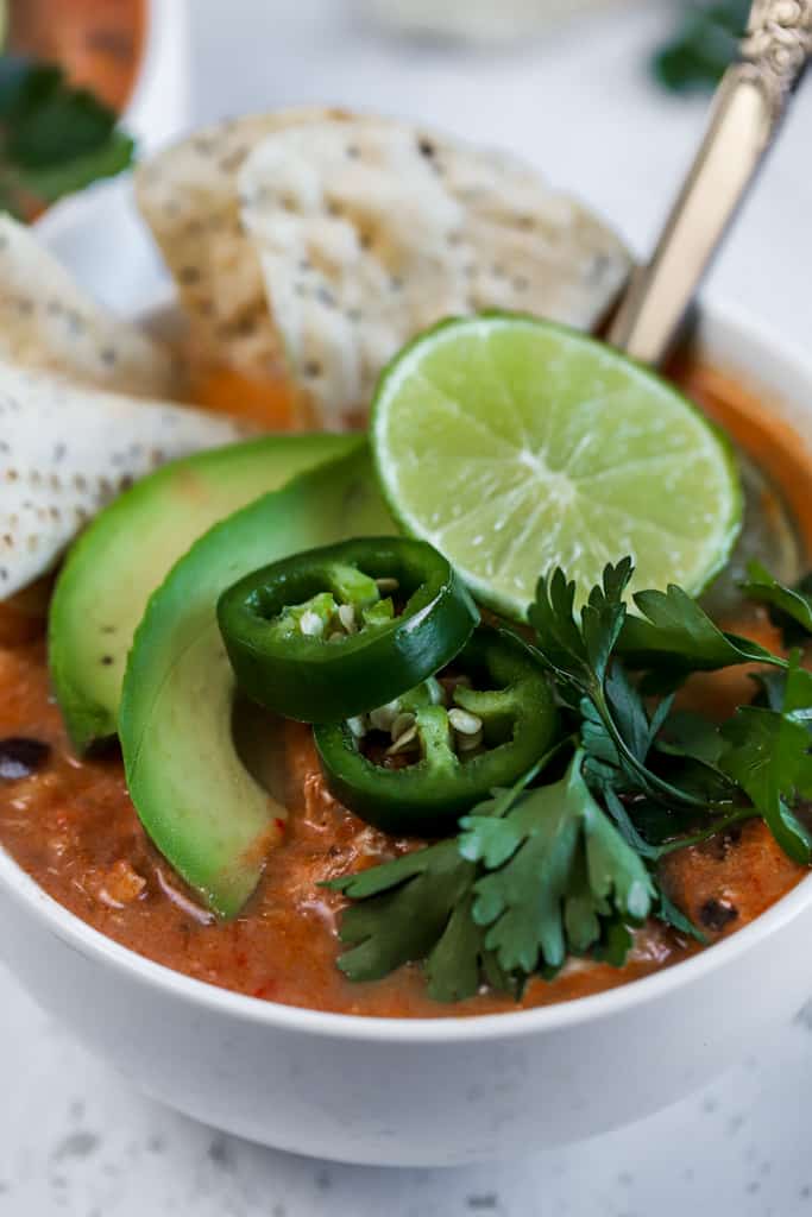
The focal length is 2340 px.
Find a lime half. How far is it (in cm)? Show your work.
Position in the image: (548, 460)
Edge pixels: (376, 398), (738, 529)
Size in the image = √((738 - 376)² + (529 - 398)²) = 385 px
Real size ≈ 5.4 cm
Distance from the camera = focal length · real size / size in the image = 2340 · 5.4 / 385 = 32.8 cm
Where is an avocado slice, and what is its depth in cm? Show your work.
Position in the image: (203, 682)
Edge pixels: (167, 858), (357, 439)
Size in the image = √((357 - 167)² + (858 - 439)²) = 460 px
Real size ≈ 5.9 cm
Distance from the camera = focal length · real size / size in the image = 2340 · 5.9 / 460 = 30.0 cm
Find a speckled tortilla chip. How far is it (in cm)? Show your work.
Position in the image: (407, 247)
Edge pixels: (257, 247), (622, 247)
Size in the image = 622 - 257 = 365 px
Real size ≈ 5.8 cm
Distance from the camera = focal length · real size / size in the image = 2340 · 5.8 / 365 = 37.2 cm
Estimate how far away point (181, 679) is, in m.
0.302
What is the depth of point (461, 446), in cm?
33.0
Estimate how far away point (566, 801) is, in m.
0.268
